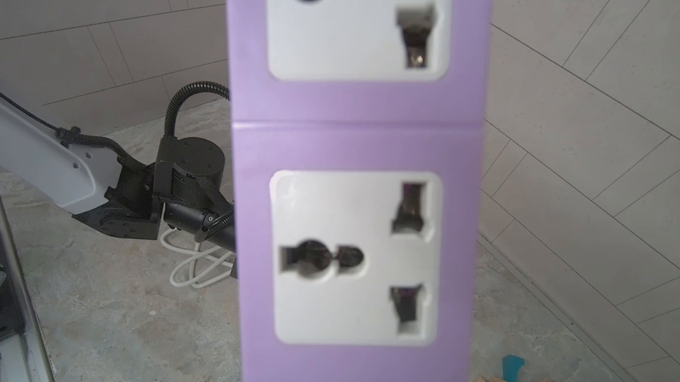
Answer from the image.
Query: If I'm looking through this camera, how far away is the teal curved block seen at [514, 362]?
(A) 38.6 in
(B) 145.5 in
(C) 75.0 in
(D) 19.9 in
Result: (D) 19.9 in
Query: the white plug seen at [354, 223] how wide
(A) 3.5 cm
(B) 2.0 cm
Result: (A) 3.5 cm
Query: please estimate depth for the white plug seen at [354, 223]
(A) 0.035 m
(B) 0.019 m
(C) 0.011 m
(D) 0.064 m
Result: (D) 0.064 m
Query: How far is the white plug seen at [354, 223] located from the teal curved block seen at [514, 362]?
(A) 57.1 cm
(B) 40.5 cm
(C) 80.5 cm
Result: (A) 57.1 cm
